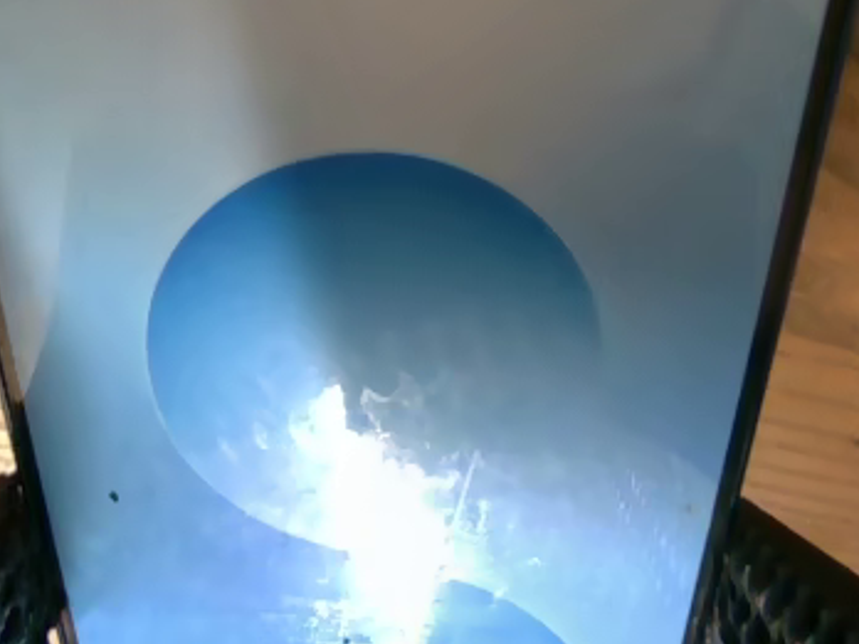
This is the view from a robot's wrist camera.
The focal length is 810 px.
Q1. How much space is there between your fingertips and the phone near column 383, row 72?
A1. I'd put it at 6 centimeters.

